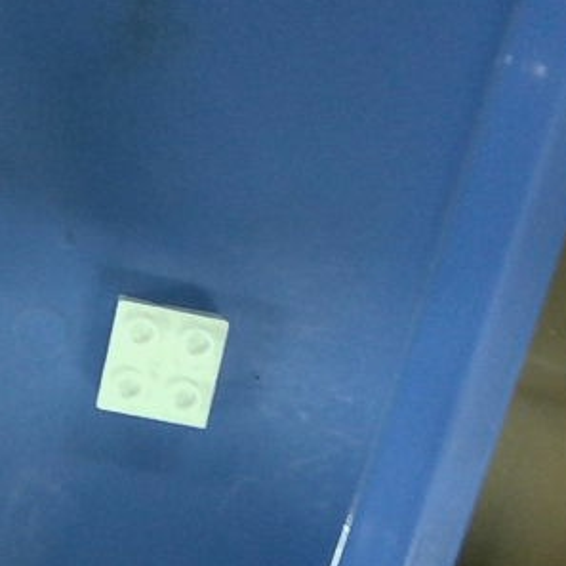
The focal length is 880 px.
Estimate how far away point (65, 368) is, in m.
0.27
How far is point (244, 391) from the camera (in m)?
0.28
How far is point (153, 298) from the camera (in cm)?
26.9
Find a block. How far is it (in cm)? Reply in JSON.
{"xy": [166, 351], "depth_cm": 25.2}
